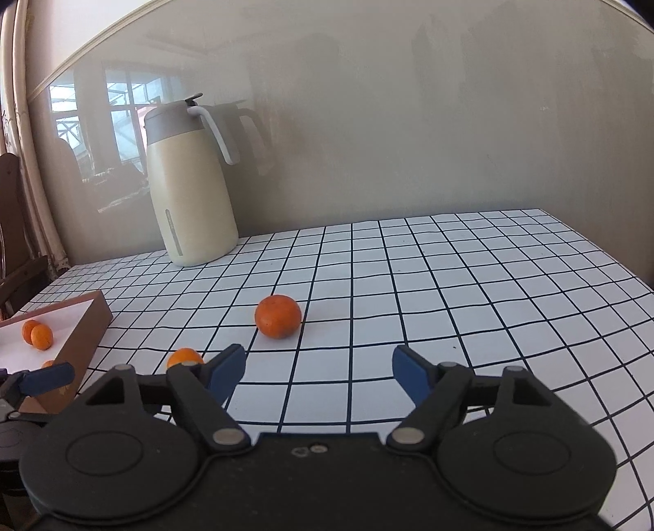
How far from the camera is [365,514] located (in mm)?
37

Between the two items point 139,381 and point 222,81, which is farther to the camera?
point 222,81

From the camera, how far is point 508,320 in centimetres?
24.0

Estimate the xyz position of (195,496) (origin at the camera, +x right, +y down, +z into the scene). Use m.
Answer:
(-0.021, 0.037, 0.038)

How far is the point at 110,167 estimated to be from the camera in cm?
54.9

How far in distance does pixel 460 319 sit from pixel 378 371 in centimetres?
9.7

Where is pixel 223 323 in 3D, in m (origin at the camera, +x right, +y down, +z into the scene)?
(-0.105, 0.050, 0.318)

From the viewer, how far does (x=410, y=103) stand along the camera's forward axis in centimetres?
44.7

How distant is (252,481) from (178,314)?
34.7 cm

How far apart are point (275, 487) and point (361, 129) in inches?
20.88

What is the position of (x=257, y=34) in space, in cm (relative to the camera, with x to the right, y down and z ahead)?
(-11.1, -43.5, 40.9)

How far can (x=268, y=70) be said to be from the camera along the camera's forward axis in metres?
0.443

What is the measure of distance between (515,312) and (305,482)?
277 millimetres

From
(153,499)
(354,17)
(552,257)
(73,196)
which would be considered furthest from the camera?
(73,196)

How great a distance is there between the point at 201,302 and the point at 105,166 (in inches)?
19.28

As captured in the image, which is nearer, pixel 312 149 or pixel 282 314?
pixel 282 314

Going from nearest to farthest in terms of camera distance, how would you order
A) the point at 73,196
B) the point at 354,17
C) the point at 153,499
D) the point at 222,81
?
the point at 153,499 → the point at 354,17 → the point at 222,81 → the point at 73,196

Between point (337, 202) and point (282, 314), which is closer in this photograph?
point (282, 314)

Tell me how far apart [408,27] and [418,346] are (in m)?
0.513

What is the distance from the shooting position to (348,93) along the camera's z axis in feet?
1.482

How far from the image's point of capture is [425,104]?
443 millimetres

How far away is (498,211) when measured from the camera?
0.510m

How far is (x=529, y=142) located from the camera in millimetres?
437
